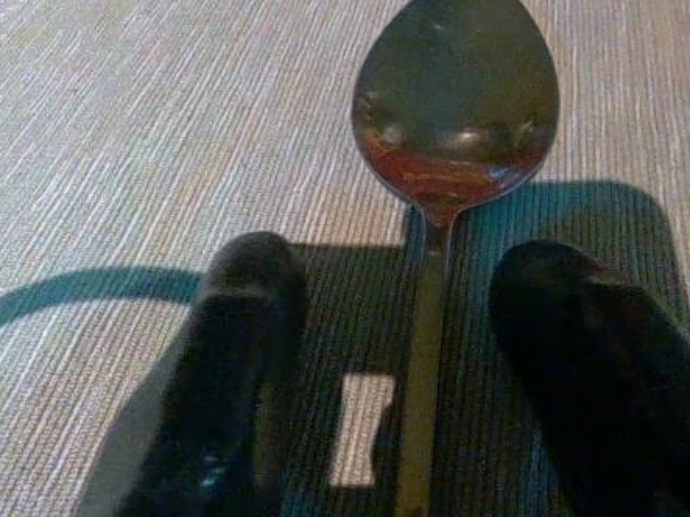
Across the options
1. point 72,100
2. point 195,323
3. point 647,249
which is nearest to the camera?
point 195,323

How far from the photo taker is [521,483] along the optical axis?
8.9 cm

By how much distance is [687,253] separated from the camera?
10.7 centimetres

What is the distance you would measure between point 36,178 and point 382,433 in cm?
8.7

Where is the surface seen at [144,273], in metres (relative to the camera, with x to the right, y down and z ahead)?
(-0.036, 0.003, 0.114)

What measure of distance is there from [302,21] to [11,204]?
0.077m

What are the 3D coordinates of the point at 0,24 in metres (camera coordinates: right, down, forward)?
(-0.089, -0.060, 0.160)

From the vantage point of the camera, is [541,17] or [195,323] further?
[541,17]

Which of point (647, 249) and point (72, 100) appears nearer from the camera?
point (647, 249)

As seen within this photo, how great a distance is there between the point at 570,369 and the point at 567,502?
17 mm

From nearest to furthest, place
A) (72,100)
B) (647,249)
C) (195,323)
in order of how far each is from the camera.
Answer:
(195,323) < (647,249) < (72,100)

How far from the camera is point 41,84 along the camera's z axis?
145 mm

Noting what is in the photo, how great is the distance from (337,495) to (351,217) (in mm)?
49

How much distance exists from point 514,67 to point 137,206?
0.256ft

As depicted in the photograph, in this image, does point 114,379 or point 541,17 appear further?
point 541,17

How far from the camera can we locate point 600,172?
0.119 m

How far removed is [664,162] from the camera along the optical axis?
11.8 cm

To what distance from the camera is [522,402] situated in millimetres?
97

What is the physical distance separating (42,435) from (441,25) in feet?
0.331

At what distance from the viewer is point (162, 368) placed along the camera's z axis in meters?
0.078

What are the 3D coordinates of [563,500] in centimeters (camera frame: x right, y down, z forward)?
(2.9, 3.2, 8.5)

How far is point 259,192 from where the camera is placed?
0.401ft

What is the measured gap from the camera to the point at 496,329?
0.343 ft
